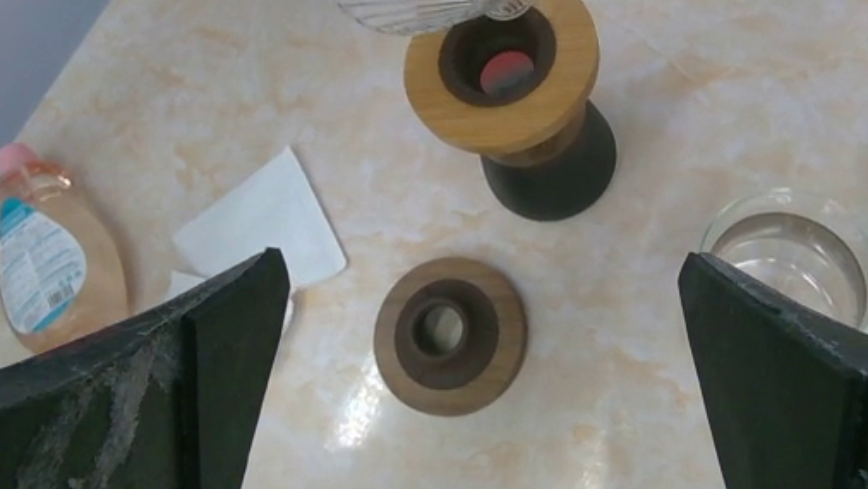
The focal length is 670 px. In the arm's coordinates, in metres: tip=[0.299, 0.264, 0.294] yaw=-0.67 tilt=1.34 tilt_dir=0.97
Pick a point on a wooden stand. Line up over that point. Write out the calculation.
Wooden stand: at (512, 93)
Going straight down, the gripper lands at: (621, 416)
Offset right in the picture ≈ -0.026 m
Offset up in the picture ≈ 0.131 m
Picture right, in the arm's axes = (cos(yaw), sin(yaw)) = (cos(-0.67), sin(-0.67)) = (0.784, -0.621)
Picture up, in the arm's axes = (-sin(yaw), cos(yaw)) = (0.621, 0.784)
Move = offset right * picture right + offset up * picture up = -0.026 * (0.784, -0.621) + 0.131 * (0.621, 0.784) = (0.061, 0.119) m
Target = tip + move = (0.299, 0.264) + (0.061, 0.119) = (0.360, 0.383) m
Length of the move = sqrt(0.061^2 + 0.119^2) = 0.134 m
Lined up before the move (within 0.02 m)? 0.134 >= 0.02, so no
